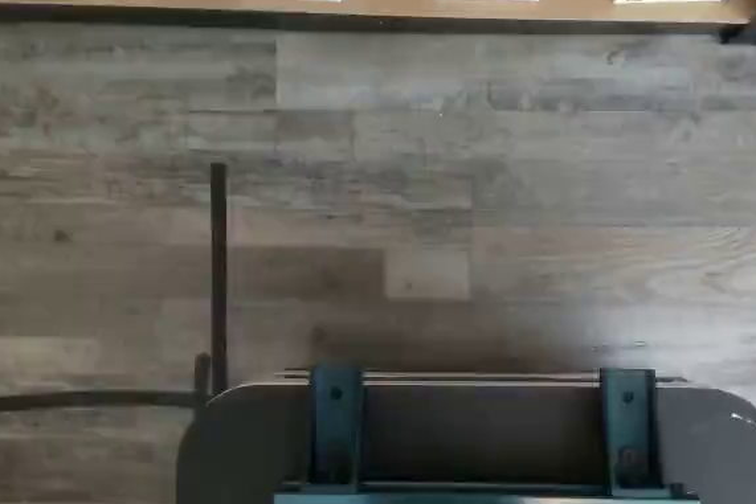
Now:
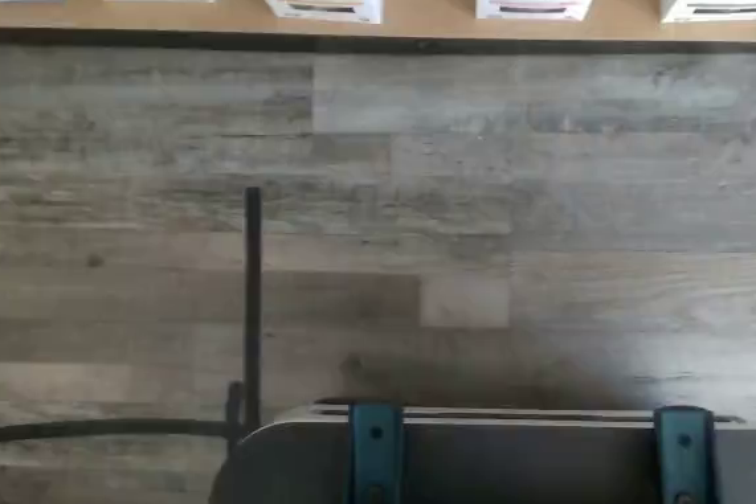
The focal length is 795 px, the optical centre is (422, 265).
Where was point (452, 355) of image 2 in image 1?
[414, 326]
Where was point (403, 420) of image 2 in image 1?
[362, 382]
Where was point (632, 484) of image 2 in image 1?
[579, 440]
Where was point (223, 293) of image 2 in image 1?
[189, 267]
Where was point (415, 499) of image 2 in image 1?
[374, 457]
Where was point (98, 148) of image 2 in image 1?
[63, 125]
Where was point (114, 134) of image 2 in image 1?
[79, 110]
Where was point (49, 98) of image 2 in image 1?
[14, 75]
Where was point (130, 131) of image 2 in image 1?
[95, 108]
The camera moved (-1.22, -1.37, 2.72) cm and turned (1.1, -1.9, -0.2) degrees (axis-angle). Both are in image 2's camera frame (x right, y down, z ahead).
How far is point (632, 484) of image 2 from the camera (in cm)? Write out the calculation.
In image 1: (579, 440)
Lens distortion: small
With the camera's turn undone = (579, 440) rotated by (-1.1, 1.9, 0.2) degrees = (607, 458)
Disparity in y = 458 − 484 = -26 px
Pixels from centre = 458 − 265 = 193 px
Depth = (focal length × move down − pixels from centre × move ahead) ÷ disparity = (795 × (-1.37) − 193 × 2.72) ÷ (-26) = (-1089.15 − 524.96) ÷ (-26) = -1614.11 ÷ (-26) = 62.1 cm
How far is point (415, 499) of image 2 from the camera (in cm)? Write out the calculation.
In image 1: (374, 457)
Lens distortion: small
With the camera's turn undone = (374, 457) rotated by (-1.1, 1.9, 0.2) degrees = (400, 473)
Disparity in y = 473 − 499 = -26 px
Pixels from centre = 473 − 265 = 208 px
Depth = (focal length × move down − pixels from centre × move ahead) ÷ disparity = (795 × (-1.37) − 208 × 2.72) ÷ (-26) = (-1089.15 − 565.76) ÷ (-26) = -1654.91 ÷ (-26) = 63.7 cm
